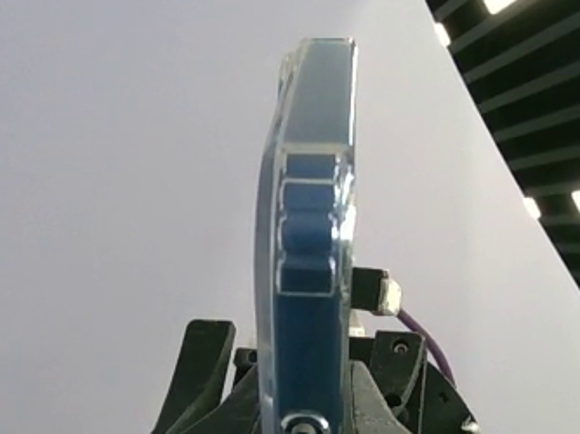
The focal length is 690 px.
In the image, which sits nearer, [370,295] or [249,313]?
[370,295]

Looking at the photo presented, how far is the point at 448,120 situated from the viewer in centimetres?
90.2

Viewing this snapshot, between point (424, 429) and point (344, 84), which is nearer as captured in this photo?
point (344, 84)

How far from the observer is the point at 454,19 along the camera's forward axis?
308.3 centimetres

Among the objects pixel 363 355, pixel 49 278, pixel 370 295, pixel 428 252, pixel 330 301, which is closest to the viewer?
pixel 330 301

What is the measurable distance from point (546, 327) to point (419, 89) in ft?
1.186

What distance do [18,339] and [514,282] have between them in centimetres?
62.1

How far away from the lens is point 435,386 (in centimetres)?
36.3

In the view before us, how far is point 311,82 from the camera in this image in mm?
101

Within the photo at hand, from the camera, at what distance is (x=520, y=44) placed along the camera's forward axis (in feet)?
9.058

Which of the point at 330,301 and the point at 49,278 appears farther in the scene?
the point at 49,278

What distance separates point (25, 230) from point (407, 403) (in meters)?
0.587

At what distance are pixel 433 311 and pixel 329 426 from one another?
81.2cm

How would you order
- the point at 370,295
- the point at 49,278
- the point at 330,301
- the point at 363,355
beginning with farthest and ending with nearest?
1. the point at 49,278
2. the point at 370,295
3. the point at 363,355
4. the point at 330,301

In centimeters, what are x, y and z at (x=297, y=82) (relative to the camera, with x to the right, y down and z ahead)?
(0.1, -1.9, 10.1)

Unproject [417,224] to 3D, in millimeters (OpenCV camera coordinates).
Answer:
(166, 11, 880)

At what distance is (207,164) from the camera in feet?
2.711

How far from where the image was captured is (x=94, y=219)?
793mm

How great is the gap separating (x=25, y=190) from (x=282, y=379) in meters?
0.754

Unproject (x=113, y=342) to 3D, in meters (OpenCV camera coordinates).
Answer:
(-0.202, 0.145, 0.789)

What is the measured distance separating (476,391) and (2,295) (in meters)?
0.590

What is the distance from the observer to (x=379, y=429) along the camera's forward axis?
96mm

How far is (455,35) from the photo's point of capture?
3.112m
